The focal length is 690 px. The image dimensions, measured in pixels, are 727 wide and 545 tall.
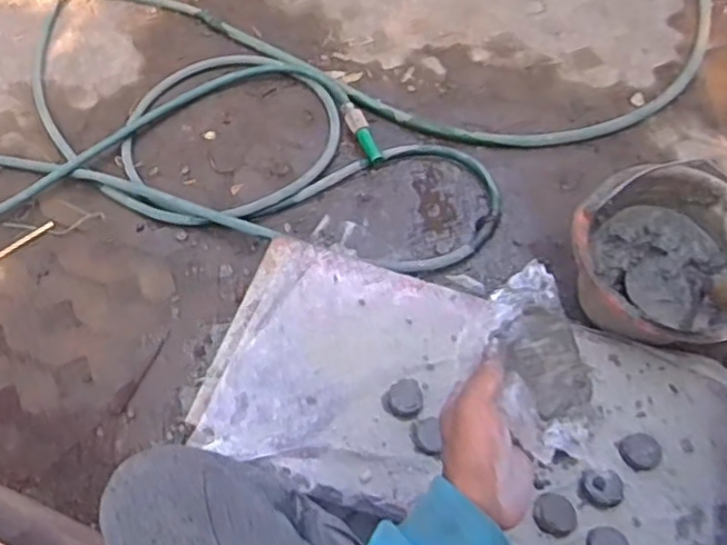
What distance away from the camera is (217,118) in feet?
4.050

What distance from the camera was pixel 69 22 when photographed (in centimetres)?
133.6

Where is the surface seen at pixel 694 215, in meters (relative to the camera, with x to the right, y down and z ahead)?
(0.446, -0.080, 1.019)

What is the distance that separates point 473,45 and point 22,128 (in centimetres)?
86.4

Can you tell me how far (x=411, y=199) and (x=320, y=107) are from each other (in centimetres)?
25.9

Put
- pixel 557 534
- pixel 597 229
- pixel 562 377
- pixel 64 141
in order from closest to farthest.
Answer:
pixel 562 377 < pixel 557 534 < pixel 597 229 < pixel 64 141

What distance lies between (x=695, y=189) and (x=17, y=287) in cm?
99.6

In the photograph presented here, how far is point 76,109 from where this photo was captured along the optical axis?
121.8cm

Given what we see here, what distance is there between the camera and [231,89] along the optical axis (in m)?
1.274

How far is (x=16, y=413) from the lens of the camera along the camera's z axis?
92.9 cm

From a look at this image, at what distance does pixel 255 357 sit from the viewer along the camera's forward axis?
93.1 cm

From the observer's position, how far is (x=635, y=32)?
4.524 feet

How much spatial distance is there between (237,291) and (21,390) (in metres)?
0.346

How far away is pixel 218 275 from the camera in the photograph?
41.86 inches

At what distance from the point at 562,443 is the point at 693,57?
1035 millimetres

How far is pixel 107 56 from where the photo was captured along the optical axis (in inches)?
50.82

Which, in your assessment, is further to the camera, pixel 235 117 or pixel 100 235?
pixel 235 117

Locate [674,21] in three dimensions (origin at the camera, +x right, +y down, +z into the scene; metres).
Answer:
(0.576, -0.474, 1.389)

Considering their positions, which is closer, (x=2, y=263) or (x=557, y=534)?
(x=557, y=534)

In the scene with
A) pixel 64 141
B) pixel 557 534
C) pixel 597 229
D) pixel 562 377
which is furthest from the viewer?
pixel 64 141

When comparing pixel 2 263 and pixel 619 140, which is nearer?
pixel 2 263

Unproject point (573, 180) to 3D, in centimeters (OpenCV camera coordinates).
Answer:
(33.5, -15.0, 118.2)

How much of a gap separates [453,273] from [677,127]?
47.6 cm
